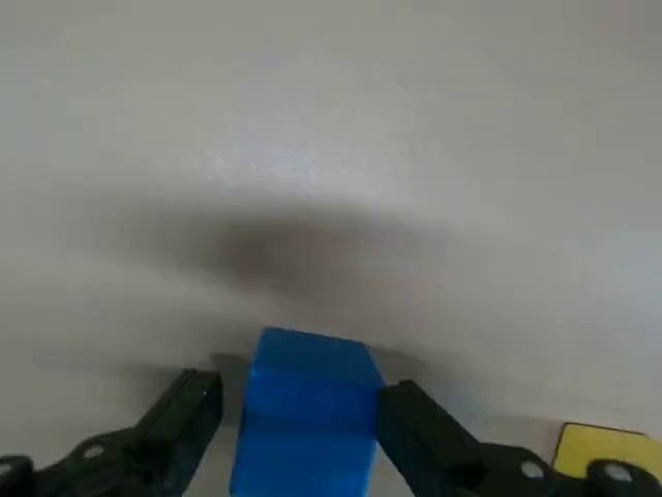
**Question:** Give an estimate of the distance between the point at (516, 357) and the point at (413, 249). In cm, please.
**Answer:** 7.5 cm.

**Question:** distance camera the point at (413, 249)
In cm, please.
**Answer:** 18.3 cm.

**Question:** Checking: how far is the point at (181, 413) from my camera right now (cm)?
**Answer:** 11.1 cm.

**Question:** Hey, which is nearer the camera, the point at (426, 20) or the point at (291, 379)?
**Answer:** The point at (291, 379).

**Question:** How far away does the point at (521, 298) sit from the point where this was shot (cm)?
**Answer:** 19.0 cm.

**Question:** I want to know how far the point at (181, 413) is from the point at (511, 192). In cm, please.
**Answer:** 16.1 cm.

**Question:** Please tell me the depth of the point at (511, 192) as seen from the camera. In cm, please.
**Answer:** 18.3 cm.

